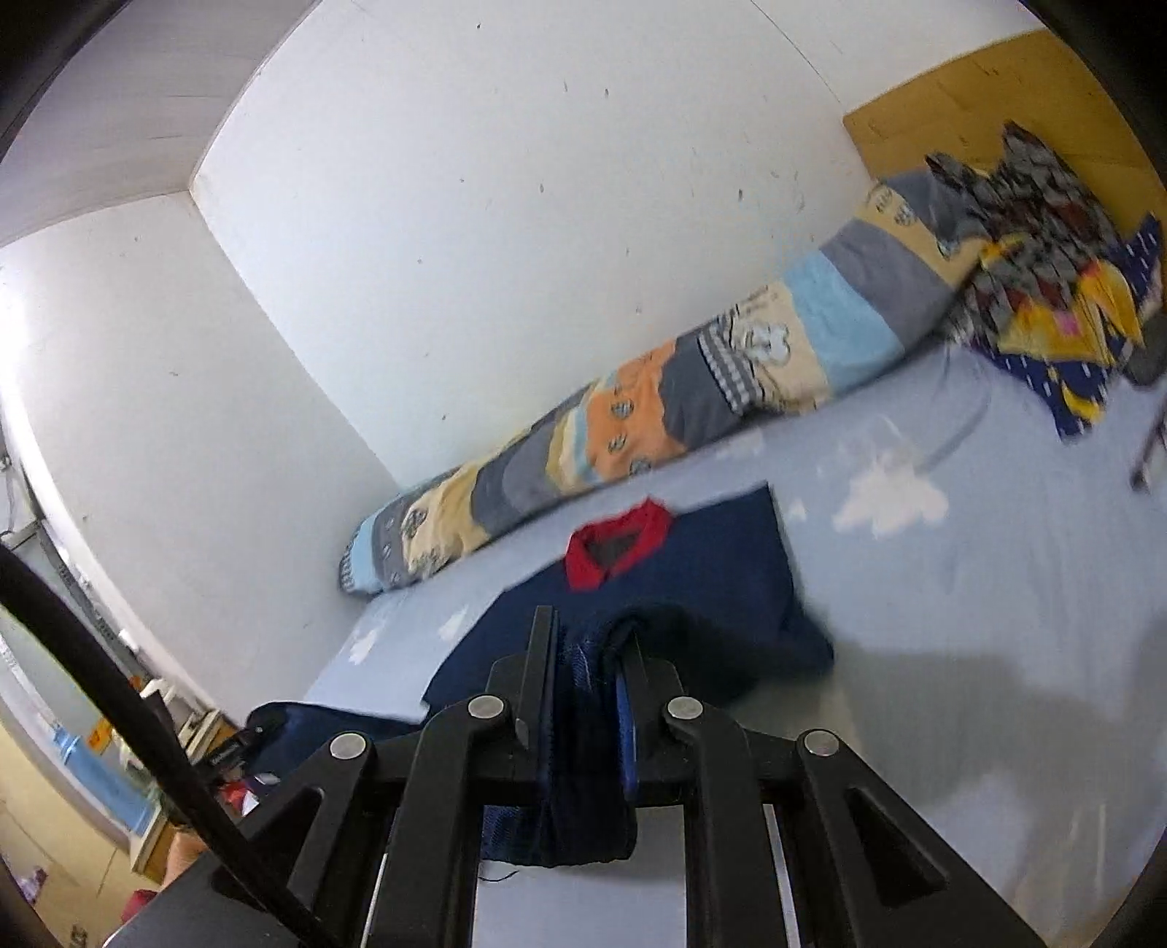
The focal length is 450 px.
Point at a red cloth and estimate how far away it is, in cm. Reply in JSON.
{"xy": [650, 521], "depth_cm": 62.3}
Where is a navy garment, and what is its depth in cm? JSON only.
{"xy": [719, 567], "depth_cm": 46.4}
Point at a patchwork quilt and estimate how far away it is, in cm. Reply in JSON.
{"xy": [844, 314], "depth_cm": 55.4}
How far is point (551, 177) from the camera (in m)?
1.005
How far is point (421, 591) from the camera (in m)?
1.076
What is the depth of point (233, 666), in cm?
87.5
